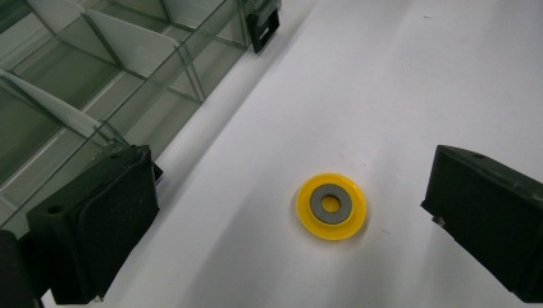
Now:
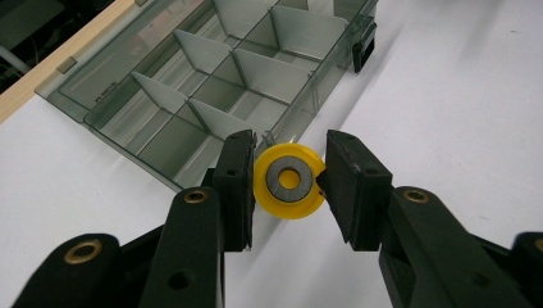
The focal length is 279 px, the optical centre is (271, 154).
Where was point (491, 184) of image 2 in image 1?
[395, 188]
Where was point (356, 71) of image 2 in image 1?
[256, 50]
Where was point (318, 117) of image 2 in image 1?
[206, 105]
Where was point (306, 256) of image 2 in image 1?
[165, 290]
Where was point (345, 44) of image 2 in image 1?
[236, 14]
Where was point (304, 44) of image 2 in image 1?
[196, 15]
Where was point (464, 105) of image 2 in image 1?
[373, 95]
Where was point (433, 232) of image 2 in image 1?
on the gripper
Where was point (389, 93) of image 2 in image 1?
[293, 78]
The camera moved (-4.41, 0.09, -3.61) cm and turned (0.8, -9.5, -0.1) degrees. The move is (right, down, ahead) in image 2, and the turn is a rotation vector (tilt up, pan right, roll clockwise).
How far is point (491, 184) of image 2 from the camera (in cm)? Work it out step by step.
In image 1: (395, 188)
Lens distortion: small
With the camera's turn undone = (395, 188) rotated by (-0.8, 9.5, 0.1) degrees = (456, 196)
Parallax in x = 456 - 491 = -35 px
Pixels from centre = 456 - 271 = 185 px
Depth = (focal length * move right - pixels from centre * move ahead) / parallax = (279 * (-4.41) - 185 * (-3.61)) / (-35) = (-1230.39 - (-667.85)) / (-35) = -562.54 / (-35) = 16.1 cm
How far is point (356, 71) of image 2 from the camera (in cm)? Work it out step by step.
In image 1: (256, 50)
Lens distortion: small
With the camera's turn undone = (256, 50) rotated by (-0.8, 9.5, 0.1) degrees = (303, 54)
Parallax in x = 303 - 356 = -53 px
Pixels from centre = 303 - 271 = 32 px
Depth = (focal length * move right - pixels from centre * move ahead) / parallax = (279 * (-4.41) - 32 * (-3.61)) / (-53) = (-1230.39 - (-115.52)) / (-53) = -1114.87 / (-53) = 21.0 cm
